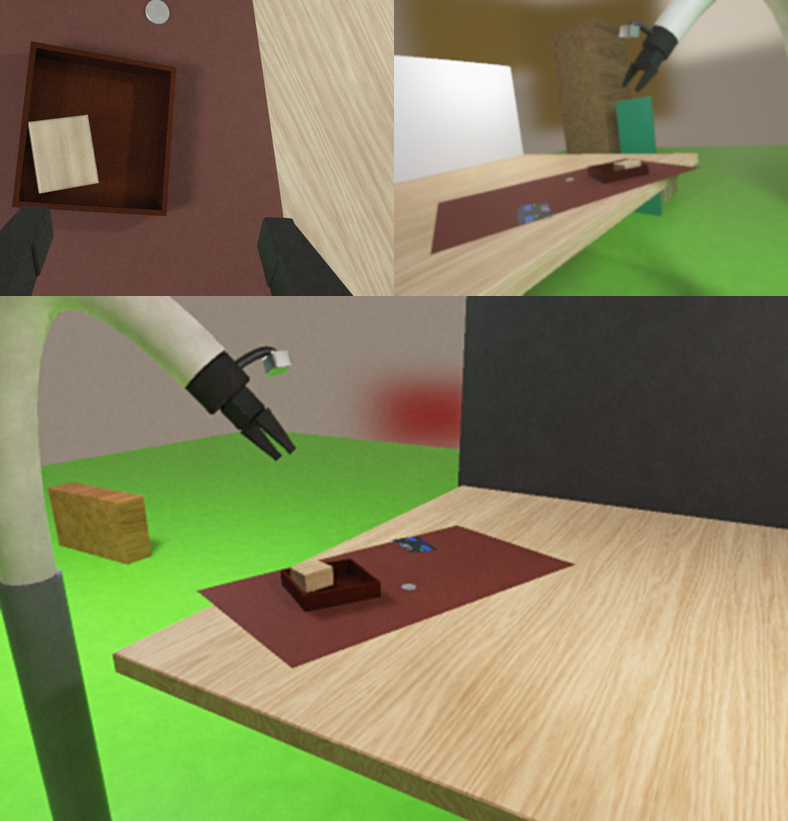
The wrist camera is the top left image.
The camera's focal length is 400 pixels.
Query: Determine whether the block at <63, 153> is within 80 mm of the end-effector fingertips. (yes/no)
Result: no
